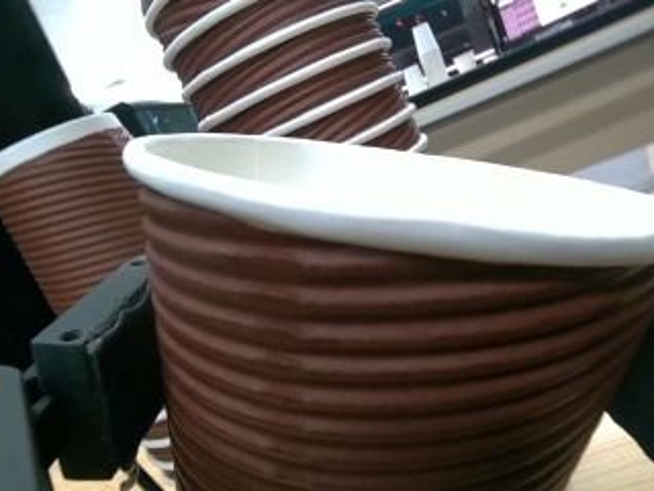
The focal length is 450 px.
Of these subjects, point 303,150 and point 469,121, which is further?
point 469,121

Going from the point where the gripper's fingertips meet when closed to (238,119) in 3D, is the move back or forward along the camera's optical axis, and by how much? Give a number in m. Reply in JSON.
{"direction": "forward", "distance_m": 0.051}

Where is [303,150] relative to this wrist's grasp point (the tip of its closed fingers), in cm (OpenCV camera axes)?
(-1.8, -3.4, 1.6)

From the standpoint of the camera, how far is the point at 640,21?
131.9 cm

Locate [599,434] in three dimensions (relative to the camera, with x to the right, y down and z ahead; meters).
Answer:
(0.147, 0.102, 0.234)

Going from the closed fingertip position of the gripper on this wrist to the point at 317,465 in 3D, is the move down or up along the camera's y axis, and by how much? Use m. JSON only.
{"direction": "down", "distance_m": 0.022}

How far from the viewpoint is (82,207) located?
18.0cm

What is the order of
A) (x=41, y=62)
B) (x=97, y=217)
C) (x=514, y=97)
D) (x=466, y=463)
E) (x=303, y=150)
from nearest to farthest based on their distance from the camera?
1. (x=466, y=463)
2. (x=303, y=150)
3. (x=97, y=217)
4. (x=41, y=62)
5. (x=514, y=97)

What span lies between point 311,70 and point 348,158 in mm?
42

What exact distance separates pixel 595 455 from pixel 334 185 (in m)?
0.208

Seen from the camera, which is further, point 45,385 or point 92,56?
point 92,56

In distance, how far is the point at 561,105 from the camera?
1.474 meters

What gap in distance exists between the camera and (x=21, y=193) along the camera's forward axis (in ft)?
0.590

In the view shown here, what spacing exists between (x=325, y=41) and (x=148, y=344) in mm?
122

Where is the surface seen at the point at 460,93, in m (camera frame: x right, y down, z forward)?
(0.450, -0.511, 1.478)

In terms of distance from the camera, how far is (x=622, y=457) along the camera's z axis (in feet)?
0.720

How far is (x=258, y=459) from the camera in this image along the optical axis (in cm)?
6.1

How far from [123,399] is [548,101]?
1.686 meters

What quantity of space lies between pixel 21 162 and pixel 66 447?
0.151 metres

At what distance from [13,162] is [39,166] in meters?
0.011

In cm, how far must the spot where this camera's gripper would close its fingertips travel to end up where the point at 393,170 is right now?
3.5

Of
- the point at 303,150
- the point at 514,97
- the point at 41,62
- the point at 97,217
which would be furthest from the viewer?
the point at 514,97

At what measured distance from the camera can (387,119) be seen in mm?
166

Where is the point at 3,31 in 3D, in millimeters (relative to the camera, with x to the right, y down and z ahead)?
(-898, -593, 1242)

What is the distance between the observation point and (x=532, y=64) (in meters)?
1.407

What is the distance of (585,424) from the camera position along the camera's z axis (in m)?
0.065

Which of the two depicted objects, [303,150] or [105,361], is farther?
[303,150]
